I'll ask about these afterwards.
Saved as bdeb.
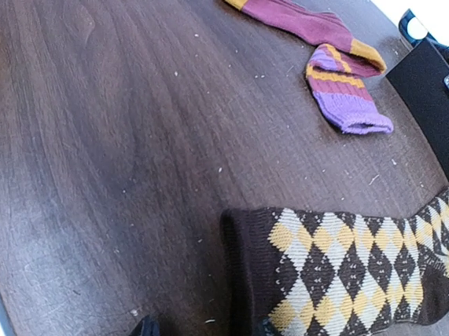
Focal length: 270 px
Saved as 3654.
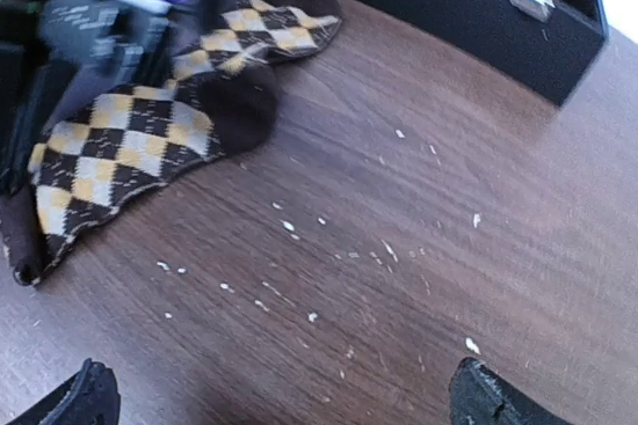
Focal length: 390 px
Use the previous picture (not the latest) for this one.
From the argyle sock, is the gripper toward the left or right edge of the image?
left
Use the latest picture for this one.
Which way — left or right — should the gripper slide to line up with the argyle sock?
left
